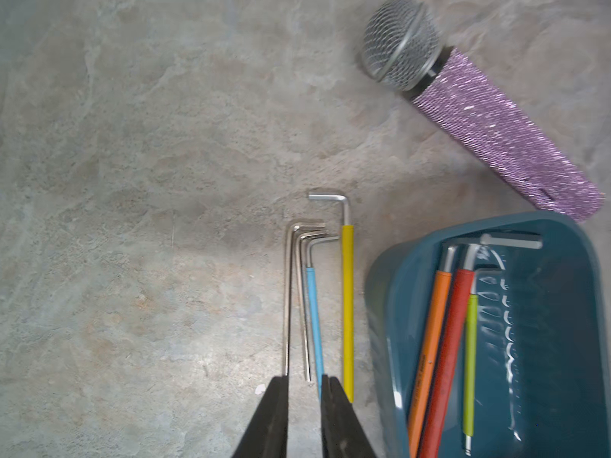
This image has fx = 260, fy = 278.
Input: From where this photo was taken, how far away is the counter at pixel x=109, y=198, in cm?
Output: 18.7 cm.
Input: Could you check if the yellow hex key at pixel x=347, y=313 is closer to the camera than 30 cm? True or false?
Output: True.
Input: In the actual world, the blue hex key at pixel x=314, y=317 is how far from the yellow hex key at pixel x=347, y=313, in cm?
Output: 2.7 cm.
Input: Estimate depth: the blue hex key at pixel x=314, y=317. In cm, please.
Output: 20.6 cm.
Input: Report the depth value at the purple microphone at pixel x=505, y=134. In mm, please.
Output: 203 mm.
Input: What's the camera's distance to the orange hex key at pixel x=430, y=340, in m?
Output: 0.218 m.
